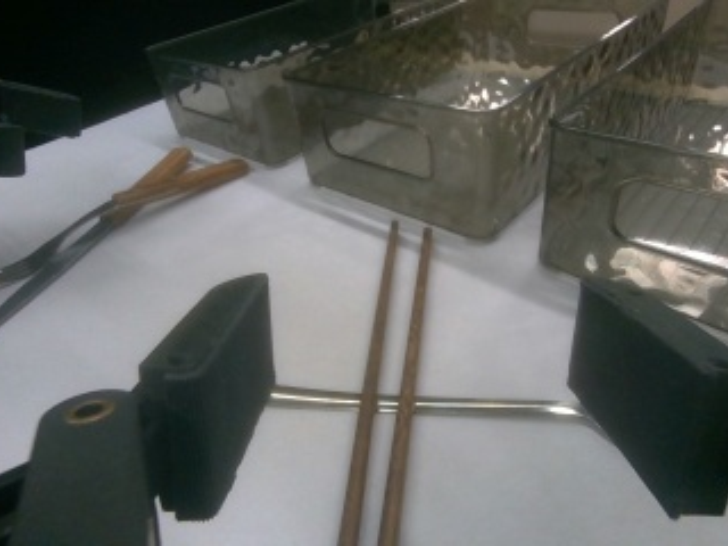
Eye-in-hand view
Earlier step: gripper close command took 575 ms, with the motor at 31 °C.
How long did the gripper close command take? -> The gripper close command took 575 ms.
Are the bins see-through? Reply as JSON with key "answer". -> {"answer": "yes"}
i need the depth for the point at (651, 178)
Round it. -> Around 7 in
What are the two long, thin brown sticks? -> a pair of chopsticks
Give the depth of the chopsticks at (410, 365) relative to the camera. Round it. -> Around 8 in
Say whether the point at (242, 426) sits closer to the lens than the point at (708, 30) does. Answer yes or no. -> Yes
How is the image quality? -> dim, grainy and slightly soft
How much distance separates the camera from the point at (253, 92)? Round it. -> Around 14 in
